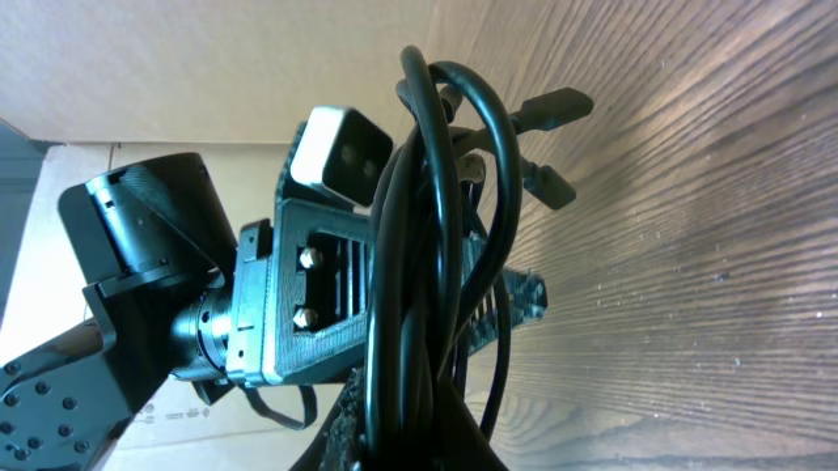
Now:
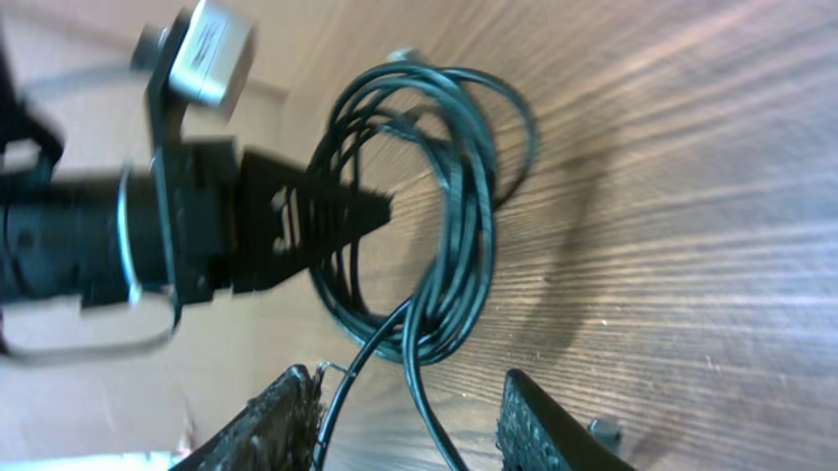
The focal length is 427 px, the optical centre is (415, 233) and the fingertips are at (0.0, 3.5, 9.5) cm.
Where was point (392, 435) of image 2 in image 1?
[581, 465]
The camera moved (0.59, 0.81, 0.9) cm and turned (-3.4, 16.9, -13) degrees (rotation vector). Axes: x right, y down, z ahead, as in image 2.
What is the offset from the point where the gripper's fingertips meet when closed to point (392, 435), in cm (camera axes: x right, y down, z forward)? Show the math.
Same point in image 1: (581, 465)
Lens distortion: small
With the camera's turn undone = (581, 465) rotated by (3.4, -16.9, 13) degrees = (398, 438)
Disparity in x = 398 − 392 = 6 px, too small to triangulate
Estimated depth ≈ 33.2 cm
Right of the camera = (x − centre x) × depth / focal length = (392 − 415) × 33.2 / 427 = -1.8 cm
Down from the camera = (y − centre y) × depth / focal length = (435 − 233) × 33.2 / 427 = 15.7 cm
Offset = (right, down, depth) − fingertips = (-1.8, 15.7, 33.2) − (0.0, 3.5, 9.5) = (-1.8, 12.2, 23.7) cm
Is that point where the fingertips would close? no
